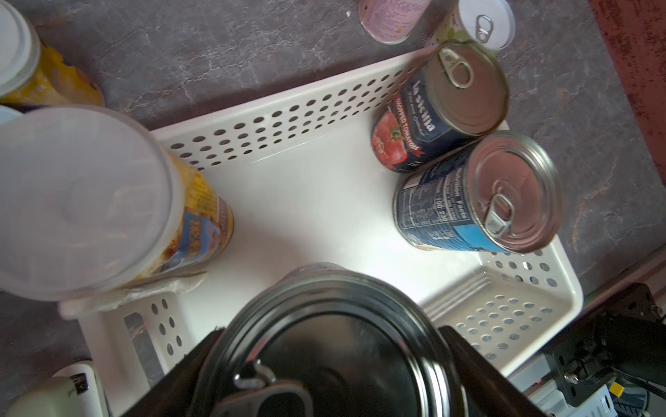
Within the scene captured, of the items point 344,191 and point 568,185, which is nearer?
point 344,191

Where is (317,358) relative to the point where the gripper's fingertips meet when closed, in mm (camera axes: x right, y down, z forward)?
(-4, -6, -21)

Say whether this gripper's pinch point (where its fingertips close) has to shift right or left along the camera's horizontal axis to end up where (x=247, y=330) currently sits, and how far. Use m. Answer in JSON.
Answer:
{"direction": "left", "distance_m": 0.026}

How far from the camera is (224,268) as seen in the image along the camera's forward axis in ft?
0.723

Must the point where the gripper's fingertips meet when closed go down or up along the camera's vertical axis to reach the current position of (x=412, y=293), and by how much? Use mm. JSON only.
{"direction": "down", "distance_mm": 39}

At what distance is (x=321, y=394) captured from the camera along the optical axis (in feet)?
0.240

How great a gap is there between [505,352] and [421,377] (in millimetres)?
187

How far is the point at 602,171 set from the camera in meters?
0.359

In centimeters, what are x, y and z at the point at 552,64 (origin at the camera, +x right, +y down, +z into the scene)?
(34.7, -20.8, 36.4)

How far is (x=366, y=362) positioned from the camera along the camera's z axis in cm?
7.5

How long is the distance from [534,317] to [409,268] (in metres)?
0.116

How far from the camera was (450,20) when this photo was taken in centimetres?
26.1

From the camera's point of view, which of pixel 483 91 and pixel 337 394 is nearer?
pixel 337 394

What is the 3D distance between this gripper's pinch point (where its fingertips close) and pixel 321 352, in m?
0.023

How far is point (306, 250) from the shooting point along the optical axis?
24.0 cm

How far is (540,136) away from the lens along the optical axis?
0.340 meters

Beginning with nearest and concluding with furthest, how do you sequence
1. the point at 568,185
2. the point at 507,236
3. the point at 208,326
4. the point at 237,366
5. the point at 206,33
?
1. the point at 237,366
2. the point at 507,236
3. the point at 208,326
4. the point at 206,33
5. the point at 568,185

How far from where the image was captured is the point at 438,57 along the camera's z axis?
0.177m

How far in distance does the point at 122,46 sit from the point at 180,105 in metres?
0.075

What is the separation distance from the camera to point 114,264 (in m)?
0.084

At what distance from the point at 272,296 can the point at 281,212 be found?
6.67 inches

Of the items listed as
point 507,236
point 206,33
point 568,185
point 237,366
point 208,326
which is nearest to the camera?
point 237,366

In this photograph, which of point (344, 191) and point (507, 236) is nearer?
point (507, 236)

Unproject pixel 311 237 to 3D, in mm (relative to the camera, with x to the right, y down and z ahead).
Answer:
(-20, 29, 243)

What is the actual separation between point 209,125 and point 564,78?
1.692 feet

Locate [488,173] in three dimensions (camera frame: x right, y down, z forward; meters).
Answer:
(0.117, -0.023, 0.172)

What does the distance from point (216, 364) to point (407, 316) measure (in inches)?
2.36
